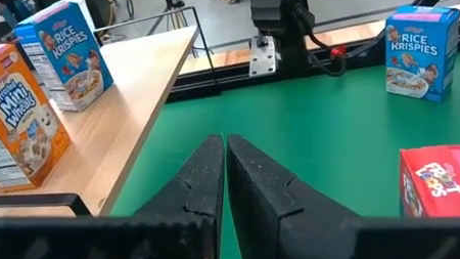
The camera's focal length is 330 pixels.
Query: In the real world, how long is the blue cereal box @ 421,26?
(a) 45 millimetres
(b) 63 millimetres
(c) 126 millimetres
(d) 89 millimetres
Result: c
